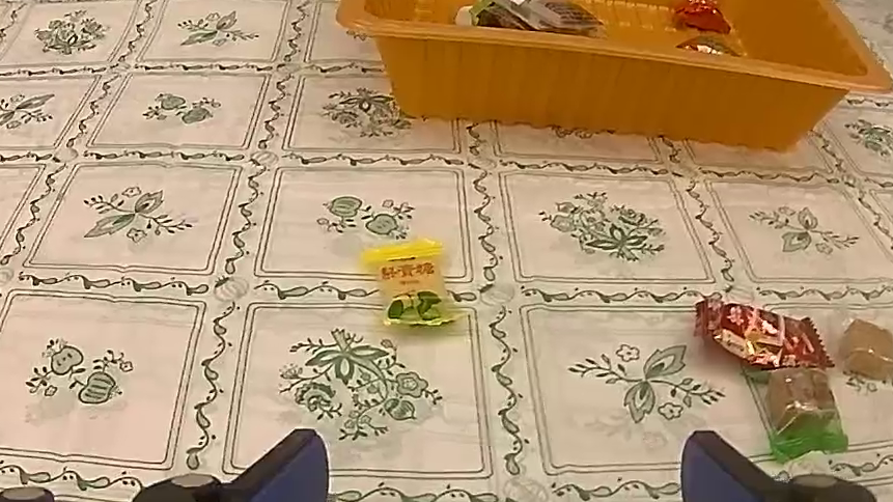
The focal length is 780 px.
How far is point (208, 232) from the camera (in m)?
0.300
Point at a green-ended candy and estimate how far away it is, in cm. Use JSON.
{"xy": [805, 413], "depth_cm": 24.6}
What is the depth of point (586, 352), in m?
0.277
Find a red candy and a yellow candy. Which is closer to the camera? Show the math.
Red candy: at (702, 11), depth ~ 48.2 cm
Yellow candy: at (411, 284), depth ~ 27.8 cm
Compare the depths: 27.8 < 48.2
Closer to the camera: yellow candy
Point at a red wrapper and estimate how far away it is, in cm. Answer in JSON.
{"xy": [755, 332], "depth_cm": 27.1}
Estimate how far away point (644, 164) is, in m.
0.373
